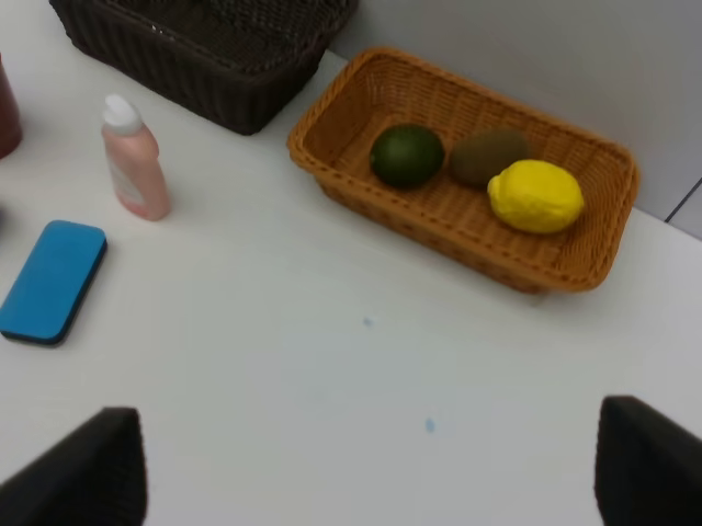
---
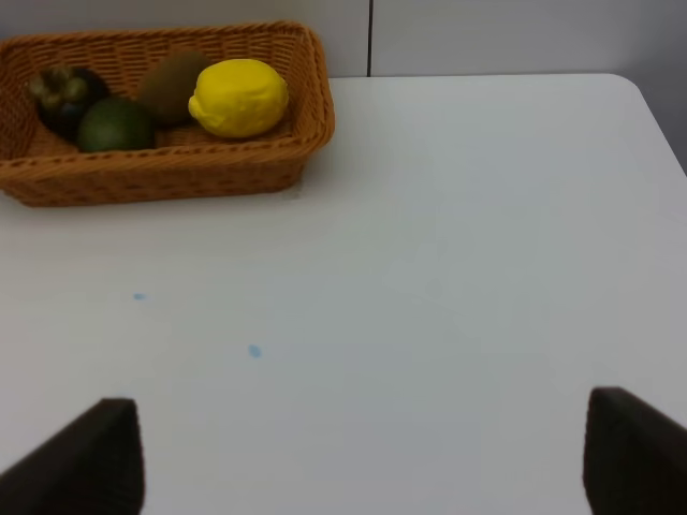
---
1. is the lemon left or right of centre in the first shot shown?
right
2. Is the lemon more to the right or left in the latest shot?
left
